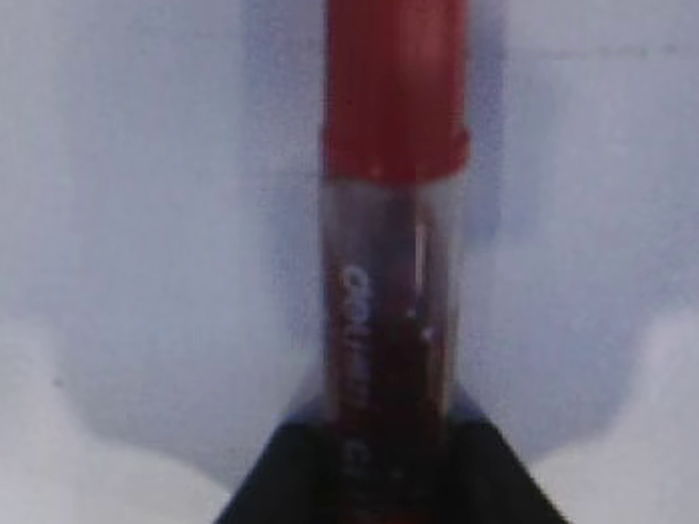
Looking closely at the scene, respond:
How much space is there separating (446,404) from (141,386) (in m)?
0.036

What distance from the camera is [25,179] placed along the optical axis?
0.339ft

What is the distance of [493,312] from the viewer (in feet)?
0.360

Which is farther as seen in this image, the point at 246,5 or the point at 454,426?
the point at 454,426

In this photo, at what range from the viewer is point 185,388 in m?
0.116

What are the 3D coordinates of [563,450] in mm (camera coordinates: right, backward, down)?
(26, -119, 23)

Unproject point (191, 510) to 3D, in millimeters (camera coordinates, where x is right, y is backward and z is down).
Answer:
(-20, -126, 31)

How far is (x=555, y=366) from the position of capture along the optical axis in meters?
0.113

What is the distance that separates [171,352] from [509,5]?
0.054m

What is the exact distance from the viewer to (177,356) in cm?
11.4

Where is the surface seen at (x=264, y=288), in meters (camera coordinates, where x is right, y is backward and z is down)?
(-0.009, -0.109, 0.003)

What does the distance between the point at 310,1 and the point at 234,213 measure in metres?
0.024

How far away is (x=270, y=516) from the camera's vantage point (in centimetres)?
9.4

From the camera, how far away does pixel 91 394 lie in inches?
4.60

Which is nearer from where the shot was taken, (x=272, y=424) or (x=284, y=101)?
(x=284, y=101)

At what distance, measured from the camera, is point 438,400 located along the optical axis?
10.4cm

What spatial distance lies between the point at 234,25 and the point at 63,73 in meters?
0.018

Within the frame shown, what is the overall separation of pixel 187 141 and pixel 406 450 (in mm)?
39

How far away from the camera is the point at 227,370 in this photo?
4.51 inches
